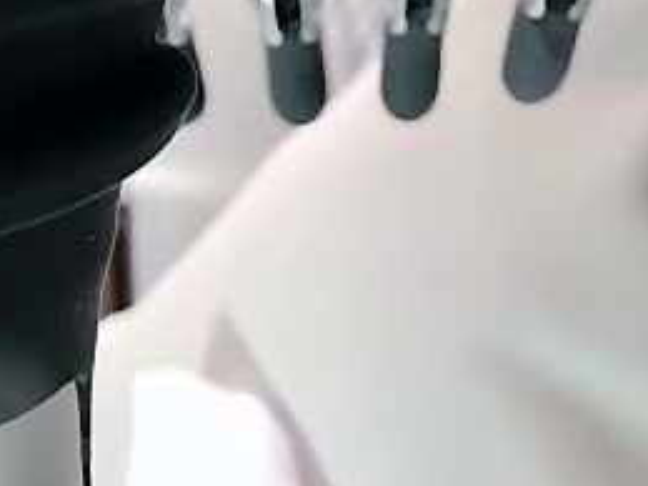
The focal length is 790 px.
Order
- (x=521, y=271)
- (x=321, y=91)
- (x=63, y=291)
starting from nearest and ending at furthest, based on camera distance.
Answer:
(x=63, y=291)
(x=321, y=91)
(x=521, y=271)

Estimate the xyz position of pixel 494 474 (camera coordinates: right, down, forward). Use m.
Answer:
(0.066, 0.088, 0.297)

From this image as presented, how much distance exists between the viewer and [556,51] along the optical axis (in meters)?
0.163

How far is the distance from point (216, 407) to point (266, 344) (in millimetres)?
40

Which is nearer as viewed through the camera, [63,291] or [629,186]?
[63,291]

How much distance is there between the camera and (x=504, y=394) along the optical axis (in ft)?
0.999

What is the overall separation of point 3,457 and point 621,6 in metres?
0.337

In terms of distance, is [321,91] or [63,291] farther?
[321,91]

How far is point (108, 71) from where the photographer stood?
0.071m

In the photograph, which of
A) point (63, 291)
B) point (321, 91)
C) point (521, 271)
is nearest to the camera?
point (63, 291)

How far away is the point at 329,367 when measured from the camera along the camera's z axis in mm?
358

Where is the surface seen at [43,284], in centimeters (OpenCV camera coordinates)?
(-2.7, 0.4, 7.6)

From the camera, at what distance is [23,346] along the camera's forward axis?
3.05 inches

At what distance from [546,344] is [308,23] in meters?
0.194

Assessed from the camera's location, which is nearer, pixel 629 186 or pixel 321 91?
pixel 321 91

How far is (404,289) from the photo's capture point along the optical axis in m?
0.344

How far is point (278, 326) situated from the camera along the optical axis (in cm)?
39.6

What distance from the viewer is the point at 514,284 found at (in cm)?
31.6

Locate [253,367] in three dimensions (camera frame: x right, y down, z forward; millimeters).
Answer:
(-35, 64, 399)

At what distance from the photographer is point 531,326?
1.012ft

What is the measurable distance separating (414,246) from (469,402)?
0.242 ft

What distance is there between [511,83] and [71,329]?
118mm

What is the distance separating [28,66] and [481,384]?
0.269m
